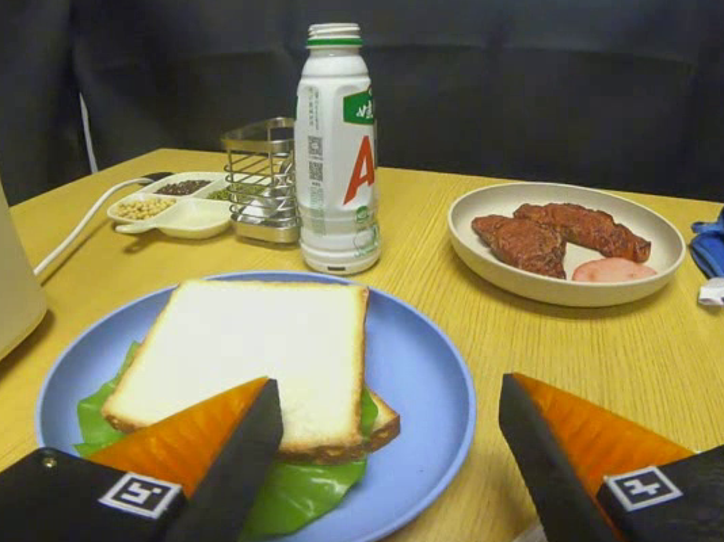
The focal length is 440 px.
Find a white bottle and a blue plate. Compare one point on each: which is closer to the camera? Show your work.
White bottle: at (338, 153), depth ≈ 29.9 cm
Blue plate: at (429, 384), depth ≈ 20.7 cm
Comparison: 20.7 < 29.9
Answer: blue plate
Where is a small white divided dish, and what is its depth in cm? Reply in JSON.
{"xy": [176, 205], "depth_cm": 41.9}
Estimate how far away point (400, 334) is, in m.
0.24
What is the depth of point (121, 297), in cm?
29.2
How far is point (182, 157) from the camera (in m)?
0.68
